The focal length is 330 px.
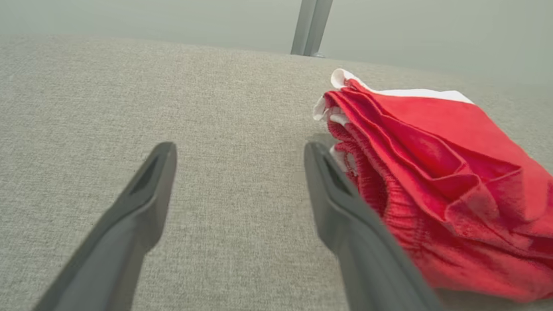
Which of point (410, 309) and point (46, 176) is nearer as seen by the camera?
point (410, 309)

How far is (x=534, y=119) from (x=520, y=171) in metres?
0.286

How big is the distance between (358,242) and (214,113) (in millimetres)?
221

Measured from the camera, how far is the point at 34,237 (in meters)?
0.166

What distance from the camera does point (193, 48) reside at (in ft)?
1.295

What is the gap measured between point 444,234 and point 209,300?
0.387 feet

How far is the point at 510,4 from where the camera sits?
760 mm

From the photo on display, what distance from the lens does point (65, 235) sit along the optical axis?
170 mm

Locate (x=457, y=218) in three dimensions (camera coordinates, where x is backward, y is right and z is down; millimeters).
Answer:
(-157, 82, 28)

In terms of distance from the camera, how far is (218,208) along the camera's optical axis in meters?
0.205

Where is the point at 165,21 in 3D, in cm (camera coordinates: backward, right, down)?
(-66.1, -23.8, -29.5)

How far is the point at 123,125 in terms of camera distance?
9.66 inches

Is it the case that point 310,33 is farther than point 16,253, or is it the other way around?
point 310,33

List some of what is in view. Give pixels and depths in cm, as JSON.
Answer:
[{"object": "folded garment", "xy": [469, 198], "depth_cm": 15.5}]

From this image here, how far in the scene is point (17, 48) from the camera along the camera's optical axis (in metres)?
0.325

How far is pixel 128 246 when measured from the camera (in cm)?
6.8

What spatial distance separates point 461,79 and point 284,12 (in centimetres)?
39.0

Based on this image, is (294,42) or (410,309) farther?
(294,42)
